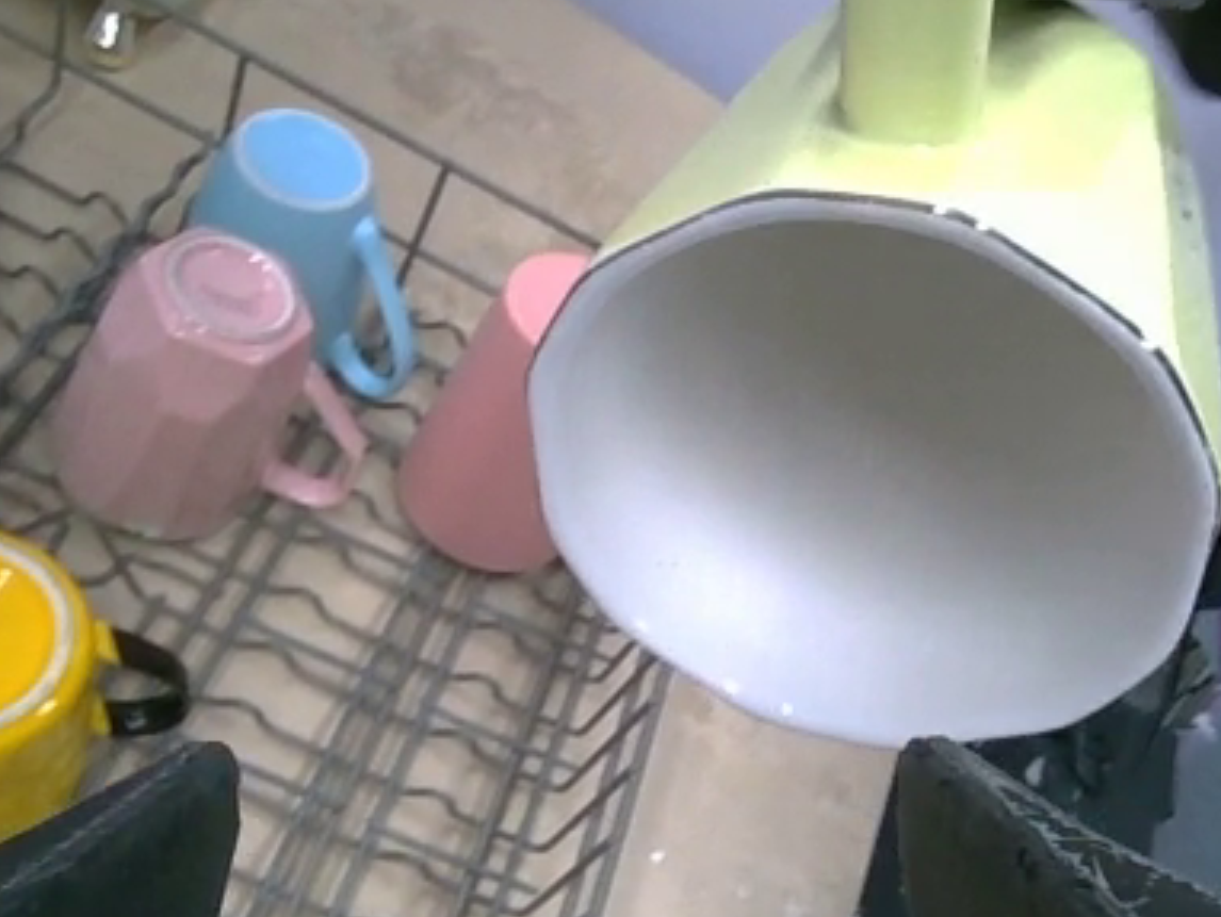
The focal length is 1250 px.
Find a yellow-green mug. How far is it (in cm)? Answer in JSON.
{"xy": [877, 397], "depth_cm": 17.0}
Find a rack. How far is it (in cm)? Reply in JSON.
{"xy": [436, 723], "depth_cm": 52.6}
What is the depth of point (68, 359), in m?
0.539
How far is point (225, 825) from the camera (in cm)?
14.5
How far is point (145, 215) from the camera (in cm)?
59.4
